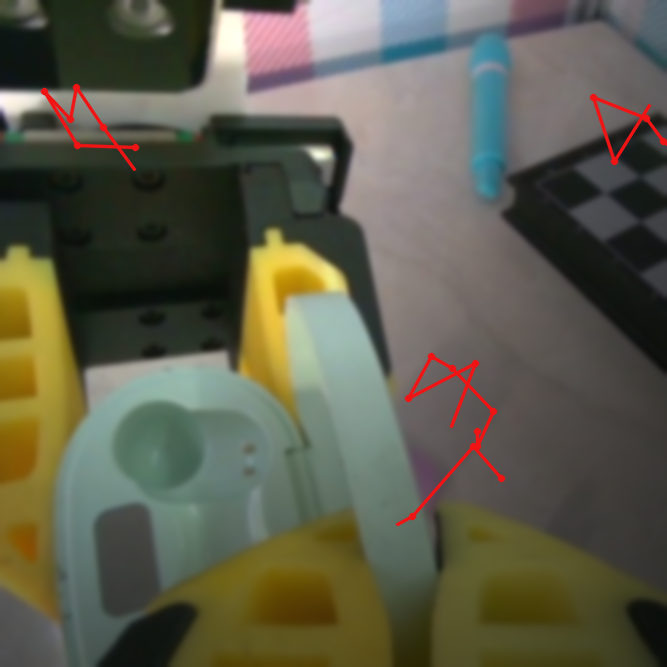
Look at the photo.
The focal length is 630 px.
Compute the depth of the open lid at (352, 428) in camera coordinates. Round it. about 8 cm
